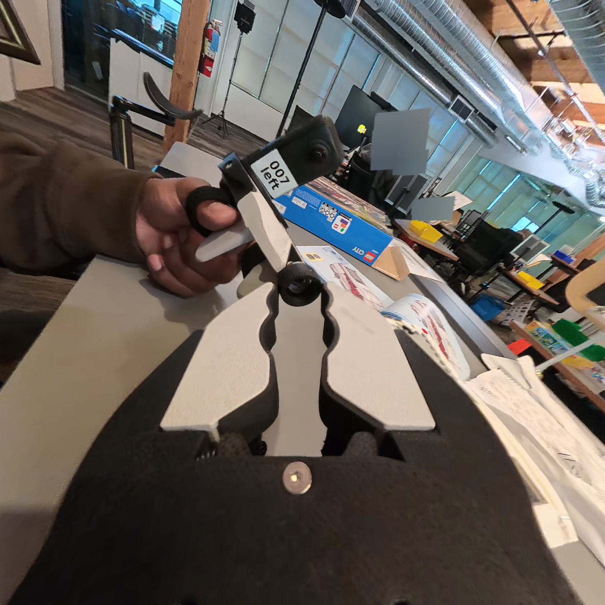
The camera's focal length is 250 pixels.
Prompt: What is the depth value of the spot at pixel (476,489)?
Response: 5.2 cm.

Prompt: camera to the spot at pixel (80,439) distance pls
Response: 13.5 cm.

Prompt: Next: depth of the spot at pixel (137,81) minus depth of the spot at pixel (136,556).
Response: 278.3 cm.

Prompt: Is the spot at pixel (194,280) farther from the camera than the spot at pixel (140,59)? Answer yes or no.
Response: No.

